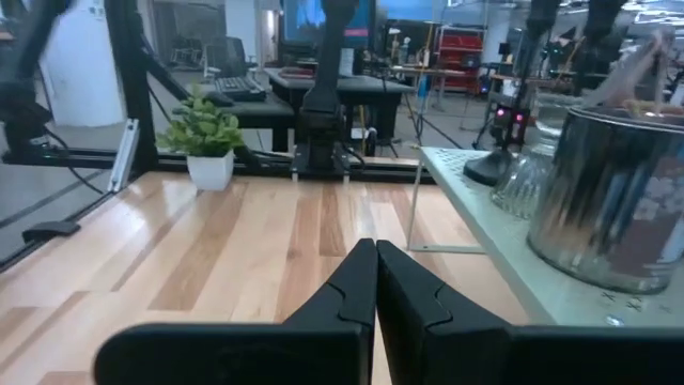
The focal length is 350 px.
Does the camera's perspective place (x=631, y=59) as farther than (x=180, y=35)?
No

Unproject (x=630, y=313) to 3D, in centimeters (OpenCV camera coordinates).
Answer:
(14.2, 5.9, 17.1)

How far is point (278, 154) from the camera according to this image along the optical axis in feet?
2.714

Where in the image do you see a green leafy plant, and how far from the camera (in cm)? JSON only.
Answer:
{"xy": [203, 127], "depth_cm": 57.5}

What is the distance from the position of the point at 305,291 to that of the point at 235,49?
13.393 feet

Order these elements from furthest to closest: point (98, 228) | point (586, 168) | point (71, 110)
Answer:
point (71, 110), point (98, 228), point (586, 168)

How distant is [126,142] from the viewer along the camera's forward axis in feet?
2.142

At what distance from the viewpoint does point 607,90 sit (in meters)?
0.198

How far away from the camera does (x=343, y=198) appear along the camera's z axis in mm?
659

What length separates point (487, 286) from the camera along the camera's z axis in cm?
43.6

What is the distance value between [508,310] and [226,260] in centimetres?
34.9

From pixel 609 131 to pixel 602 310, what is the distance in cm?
9.0

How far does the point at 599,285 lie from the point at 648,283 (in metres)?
0.023

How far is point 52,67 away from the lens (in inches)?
122.81

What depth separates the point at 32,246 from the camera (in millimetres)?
447

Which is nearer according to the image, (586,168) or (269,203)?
(586,168)

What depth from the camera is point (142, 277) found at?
0.406m

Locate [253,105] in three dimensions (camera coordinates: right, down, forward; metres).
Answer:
(-0.285, -0.282, 1.099)
